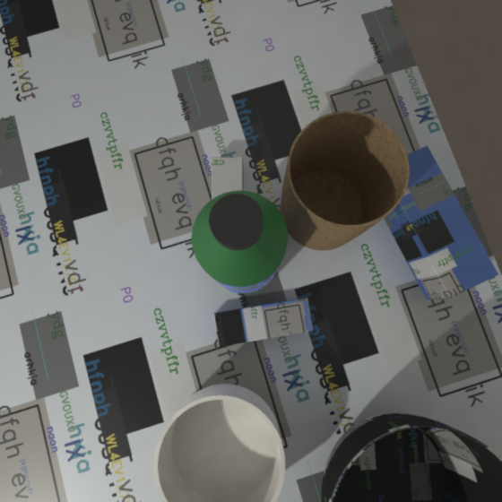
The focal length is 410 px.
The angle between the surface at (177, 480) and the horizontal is 89 deg.
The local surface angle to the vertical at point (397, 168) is 0 deg.
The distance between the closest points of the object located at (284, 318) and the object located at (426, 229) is 10.1 centimeters.
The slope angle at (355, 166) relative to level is 89 deg.
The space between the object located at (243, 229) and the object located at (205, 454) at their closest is 8.2 centimeters.
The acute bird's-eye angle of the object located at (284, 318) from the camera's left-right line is 10 deg.
